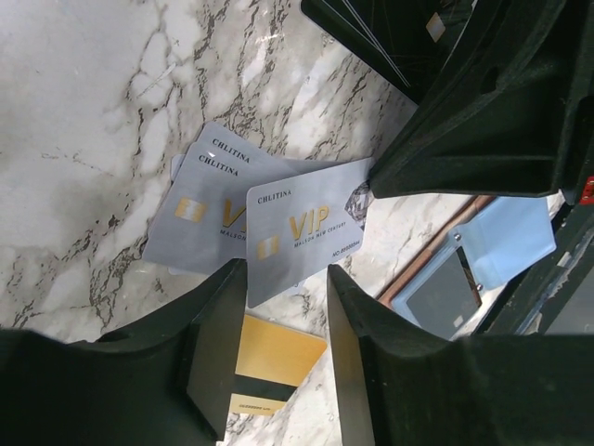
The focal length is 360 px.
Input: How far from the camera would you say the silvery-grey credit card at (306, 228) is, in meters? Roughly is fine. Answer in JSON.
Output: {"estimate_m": 0.18}
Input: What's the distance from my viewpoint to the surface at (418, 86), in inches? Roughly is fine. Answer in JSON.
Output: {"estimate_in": 7}
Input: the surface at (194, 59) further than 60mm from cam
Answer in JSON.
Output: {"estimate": true}
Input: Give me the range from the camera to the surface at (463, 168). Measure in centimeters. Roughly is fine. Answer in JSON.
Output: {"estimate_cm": 17}
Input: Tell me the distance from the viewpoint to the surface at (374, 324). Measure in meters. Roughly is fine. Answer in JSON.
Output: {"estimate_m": 0.08}
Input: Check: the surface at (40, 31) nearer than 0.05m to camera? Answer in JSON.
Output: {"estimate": false}
